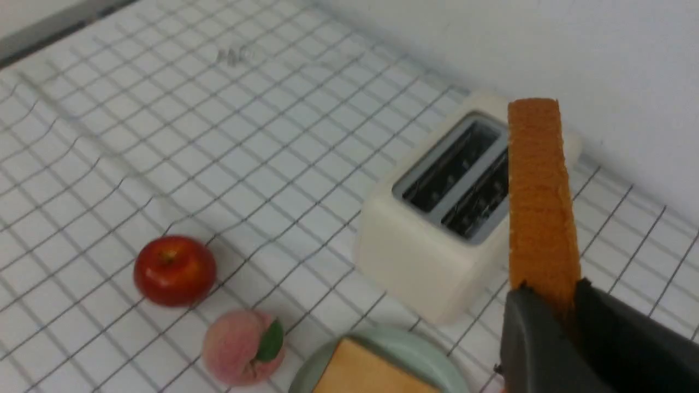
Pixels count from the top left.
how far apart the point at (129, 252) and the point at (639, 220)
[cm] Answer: 63.1
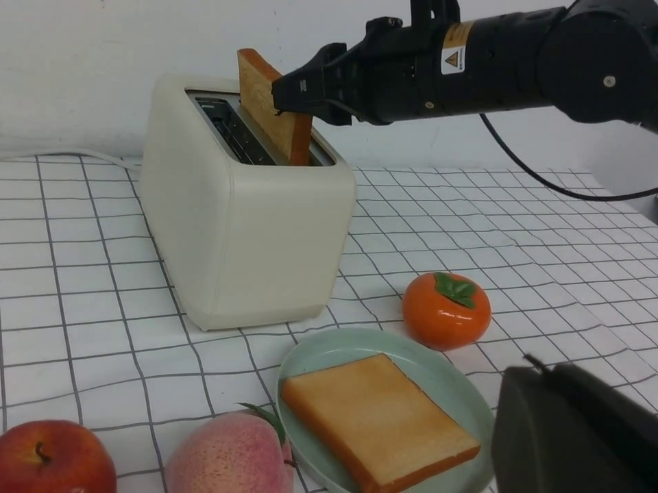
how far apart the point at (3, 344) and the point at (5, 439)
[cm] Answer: 16.1
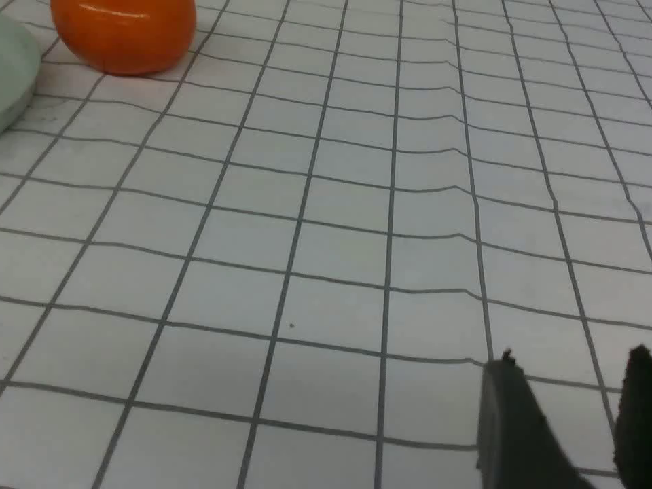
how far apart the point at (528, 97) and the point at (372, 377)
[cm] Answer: 27.5
